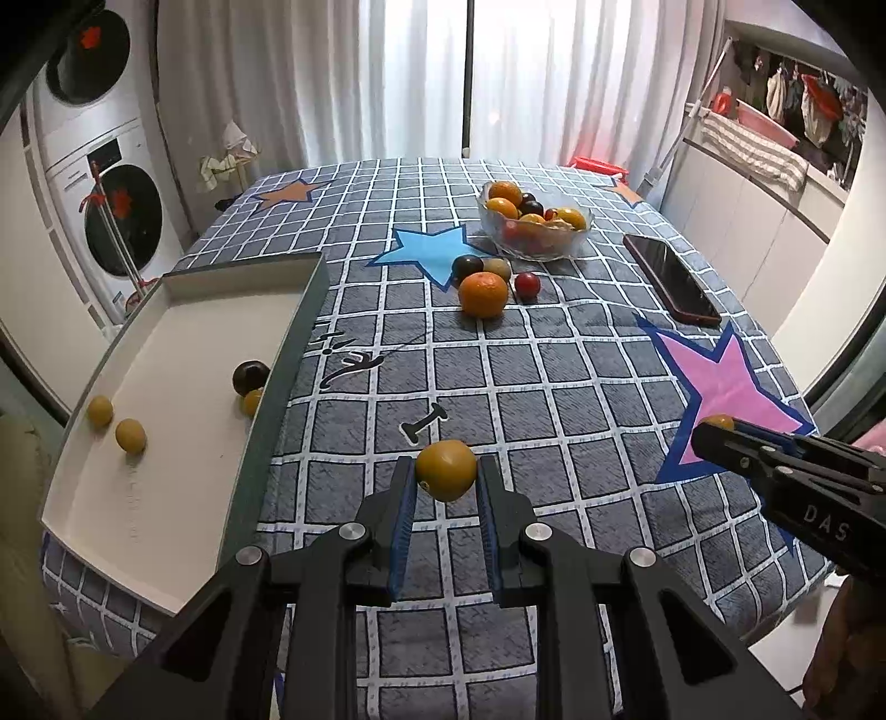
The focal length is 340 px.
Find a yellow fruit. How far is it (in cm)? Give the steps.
Location: (447, 463)
Opposite edges: (425, 490), (468, 446)
Span in the image = √((468 − 425)² + (490 − 446)²) = 62 px
Actual span ≈ 2.1 cm
Distance from the camera = focal length × actual span / span in the image = 340 × 2.1 / 62 = 11.5 cm
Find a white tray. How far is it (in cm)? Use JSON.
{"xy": [180, 498], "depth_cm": 16.0}
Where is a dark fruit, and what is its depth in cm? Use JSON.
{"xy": [250, 376], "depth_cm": 19.7}
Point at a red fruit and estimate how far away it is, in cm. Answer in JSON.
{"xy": [527, 286], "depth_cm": 28.0}
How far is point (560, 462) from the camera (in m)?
0.194
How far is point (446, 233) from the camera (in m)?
0.362
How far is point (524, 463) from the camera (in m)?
0.193
